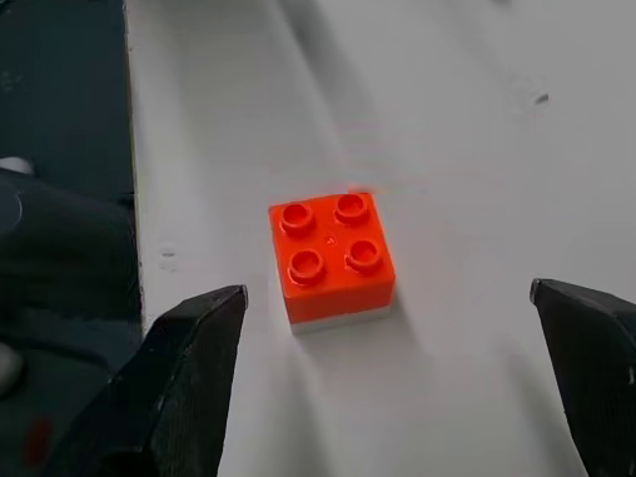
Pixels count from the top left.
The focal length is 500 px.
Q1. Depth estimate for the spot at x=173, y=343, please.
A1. Approx. 2.8 inches.

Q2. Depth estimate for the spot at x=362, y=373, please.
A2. Approx. 6.0 inches.

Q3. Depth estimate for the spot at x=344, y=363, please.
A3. Approx. 6.0 inches.

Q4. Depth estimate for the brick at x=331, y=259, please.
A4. Approx. 5.4 inches.

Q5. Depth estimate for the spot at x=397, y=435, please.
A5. Approx. 5.6 inches.

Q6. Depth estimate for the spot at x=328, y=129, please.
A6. Approx. 8.0 inches.

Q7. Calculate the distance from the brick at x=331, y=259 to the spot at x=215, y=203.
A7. Approx. 2.7 inches.

